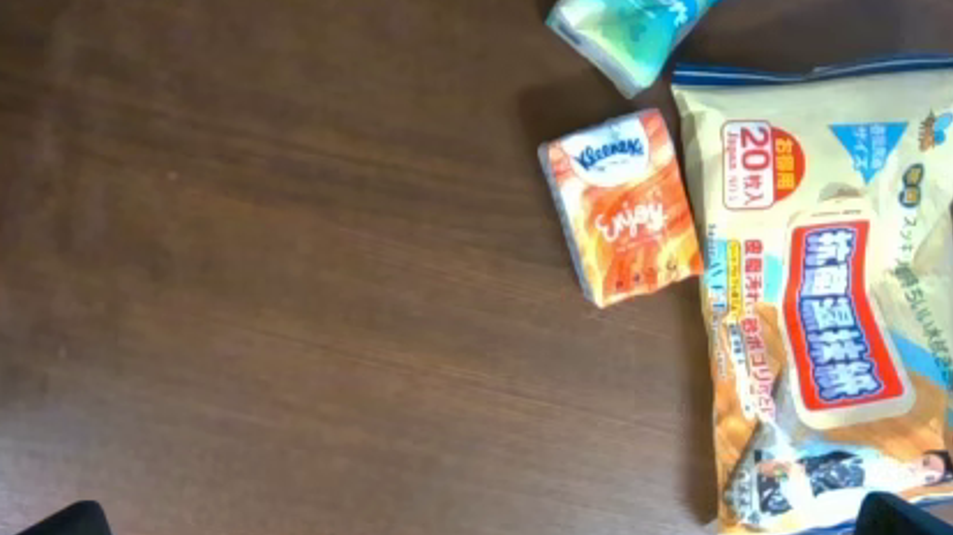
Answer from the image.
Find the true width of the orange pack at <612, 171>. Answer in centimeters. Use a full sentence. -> In reality, the orange pack at <612, 171> is 5.3 centimetres wide.
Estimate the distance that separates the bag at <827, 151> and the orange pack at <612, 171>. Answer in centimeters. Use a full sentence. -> The actual distance between the bag at <827, 151> and the orange pack at <612, 171> is close to 9.4 centimetres.
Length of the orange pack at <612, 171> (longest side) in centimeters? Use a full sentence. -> The span of the orange pack at <612, 171> along its longest direction is 7.5 centimetres.
